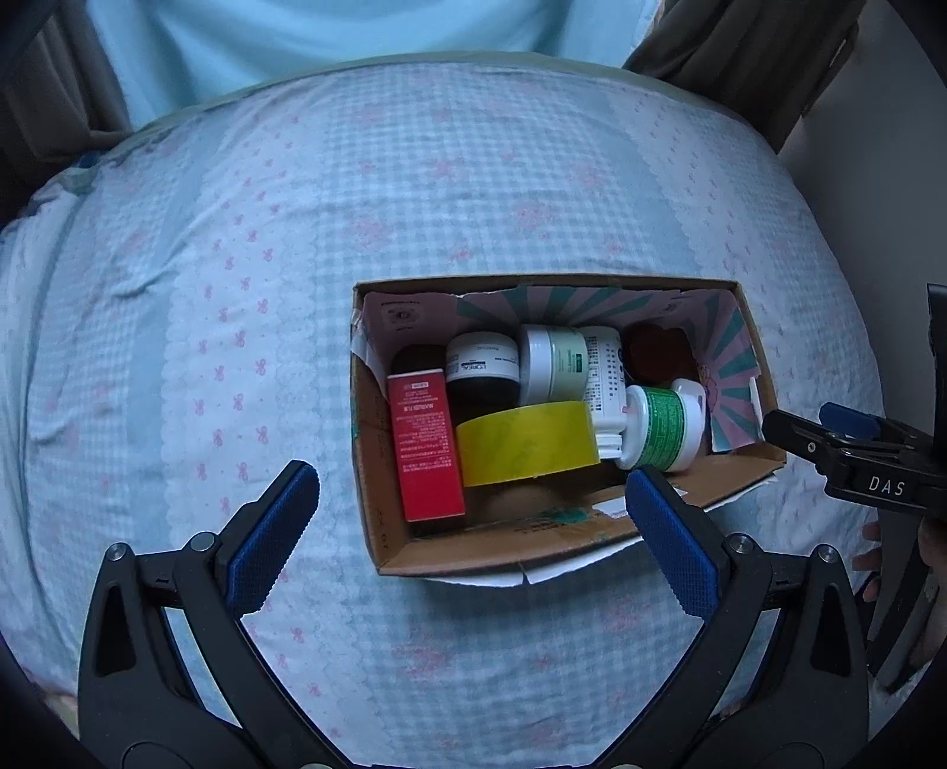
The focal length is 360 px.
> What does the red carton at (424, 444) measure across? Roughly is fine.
5cm
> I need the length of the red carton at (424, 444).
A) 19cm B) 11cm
B
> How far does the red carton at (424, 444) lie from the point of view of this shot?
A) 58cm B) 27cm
B
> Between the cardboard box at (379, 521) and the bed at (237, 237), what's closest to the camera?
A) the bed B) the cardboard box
B
